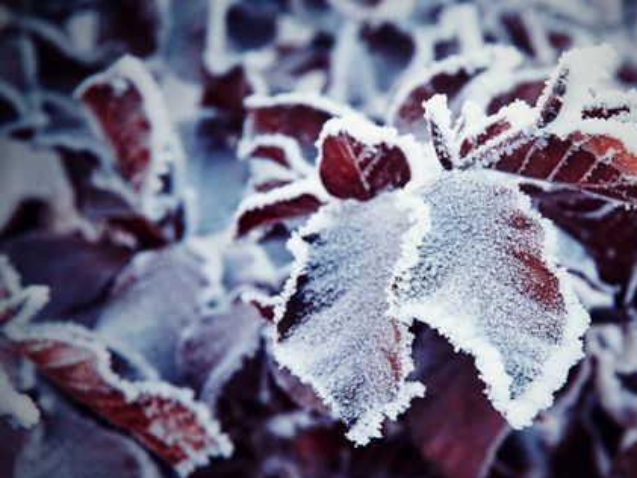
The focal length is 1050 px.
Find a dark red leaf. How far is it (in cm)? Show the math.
Position in the image: (362, 159)
Opposite edges: (320, 156), (413, 162)
Size in pixels = sqrt((413 - 320)**2 + (162 - 156)**2) = 93 px
Physical size ~ 2.1 cm
Depth = focal length * physical size / size in pixels = 1050 * 2.1 / 93 = 23.7 cm
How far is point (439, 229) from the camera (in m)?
0.210
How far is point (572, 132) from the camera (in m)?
0.213
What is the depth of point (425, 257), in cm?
20.6
